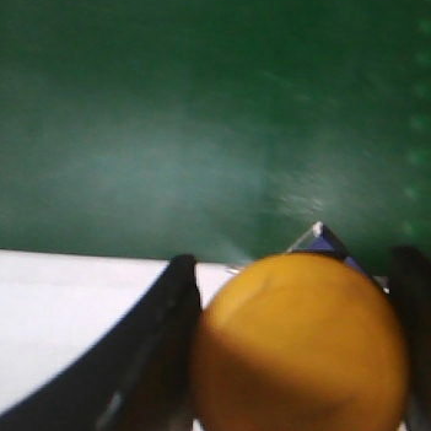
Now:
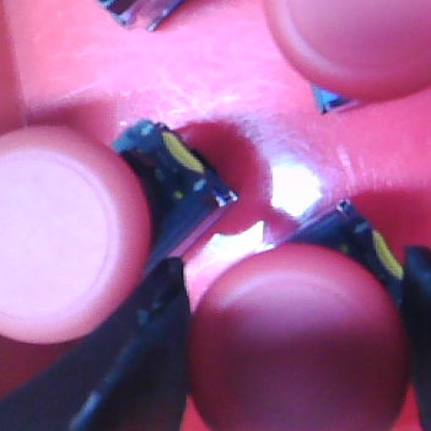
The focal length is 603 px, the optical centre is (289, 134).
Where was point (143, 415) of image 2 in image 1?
on the gripper
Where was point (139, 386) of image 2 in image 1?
on the gripper
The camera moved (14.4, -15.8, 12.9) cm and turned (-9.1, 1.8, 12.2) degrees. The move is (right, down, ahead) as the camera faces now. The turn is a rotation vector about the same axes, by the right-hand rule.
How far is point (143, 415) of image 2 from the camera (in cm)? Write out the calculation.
Match in image 1: it moves with the camera, so can't triangulate
Depth ≈ 8.6 cm
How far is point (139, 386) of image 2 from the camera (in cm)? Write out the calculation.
Match in image 1: it moves with the camera, so can't triangulate
Depth ≈ 8.4 cm
